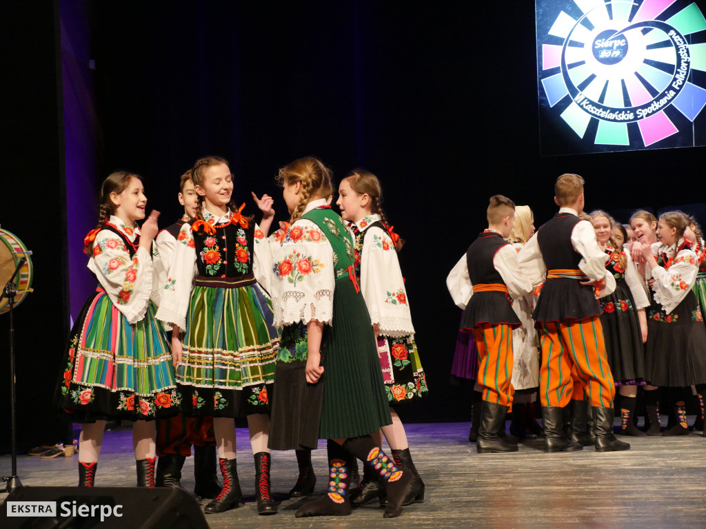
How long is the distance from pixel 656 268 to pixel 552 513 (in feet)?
8.19

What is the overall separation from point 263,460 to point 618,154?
3.90m

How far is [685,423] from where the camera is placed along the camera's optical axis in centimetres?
473

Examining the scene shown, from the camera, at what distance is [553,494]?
3021 millimetres

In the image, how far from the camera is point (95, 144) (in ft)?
20.0

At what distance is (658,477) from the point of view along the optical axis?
10.8 feet

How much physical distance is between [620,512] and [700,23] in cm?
410

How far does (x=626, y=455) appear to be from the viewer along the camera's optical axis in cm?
393

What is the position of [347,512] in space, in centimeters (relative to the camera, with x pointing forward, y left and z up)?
(279, 2, -94)

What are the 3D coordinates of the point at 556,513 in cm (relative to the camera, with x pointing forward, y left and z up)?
(269, -74, -91)

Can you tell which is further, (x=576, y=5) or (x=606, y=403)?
(x=576, y=5)

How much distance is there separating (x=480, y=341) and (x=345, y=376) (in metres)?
1.89

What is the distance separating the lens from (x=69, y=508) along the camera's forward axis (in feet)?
5.68

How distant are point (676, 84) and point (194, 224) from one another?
4.01 meters

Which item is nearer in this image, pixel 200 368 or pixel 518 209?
pixel 200 368

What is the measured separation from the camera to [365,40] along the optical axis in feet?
19.2

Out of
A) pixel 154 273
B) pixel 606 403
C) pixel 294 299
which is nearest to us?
pixel 294 299

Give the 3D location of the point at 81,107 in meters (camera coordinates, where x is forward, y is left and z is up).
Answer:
(5.95, 2.19, 1.26)

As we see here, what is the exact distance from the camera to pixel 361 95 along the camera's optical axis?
5855mm

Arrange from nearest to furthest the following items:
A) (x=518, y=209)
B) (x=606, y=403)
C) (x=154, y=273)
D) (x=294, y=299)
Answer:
(x=294, y=299) → (x=154, y=273) → (x=606, y=403) → (x=518, y=209)

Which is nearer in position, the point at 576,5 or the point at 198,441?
the point at 198,441

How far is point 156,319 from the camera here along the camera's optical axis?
310cm

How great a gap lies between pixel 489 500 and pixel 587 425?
2.04m
